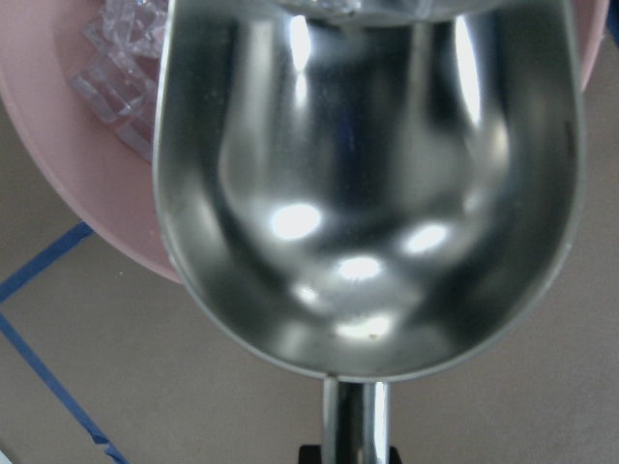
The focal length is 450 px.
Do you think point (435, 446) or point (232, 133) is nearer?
point (232, 133)

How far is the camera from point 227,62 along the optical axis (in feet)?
0.396

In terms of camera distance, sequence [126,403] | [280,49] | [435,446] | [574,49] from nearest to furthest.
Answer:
[574,49] < [280,49] < [435,446] < [126,403]

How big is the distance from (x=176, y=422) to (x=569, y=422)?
9.88 inches

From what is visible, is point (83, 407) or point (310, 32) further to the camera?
point (83, 407)

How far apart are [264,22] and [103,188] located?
9.9 centimetres

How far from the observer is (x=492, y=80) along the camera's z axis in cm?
11.8

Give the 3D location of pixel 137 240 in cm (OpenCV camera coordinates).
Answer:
(-6.7, 0.4, 17.3)

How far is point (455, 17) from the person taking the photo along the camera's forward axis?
0.398ft

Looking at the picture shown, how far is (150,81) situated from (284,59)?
0.087 m

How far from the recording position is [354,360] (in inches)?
4.48

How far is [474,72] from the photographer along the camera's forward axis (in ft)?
0.396

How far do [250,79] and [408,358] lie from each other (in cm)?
8.6

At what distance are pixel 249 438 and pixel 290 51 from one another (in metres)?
0.261

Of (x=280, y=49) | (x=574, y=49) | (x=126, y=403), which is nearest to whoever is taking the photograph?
(x=574, y=49)

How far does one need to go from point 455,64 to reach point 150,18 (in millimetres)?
124

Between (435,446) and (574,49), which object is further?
(435,446)

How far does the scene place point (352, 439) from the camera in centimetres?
11.4

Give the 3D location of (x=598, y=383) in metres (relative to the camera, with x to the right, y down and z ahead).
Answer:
(0.168, 0.089, 0.260)

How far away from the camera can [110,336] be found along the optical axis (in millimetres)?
294

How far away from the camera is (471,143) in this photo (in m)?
0.120

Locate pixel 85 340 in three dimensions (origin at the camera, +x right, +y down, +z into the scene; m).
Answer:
(-0.150, 0.073, 0.297)

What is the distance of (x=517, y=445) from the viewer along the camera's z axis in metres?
0.277
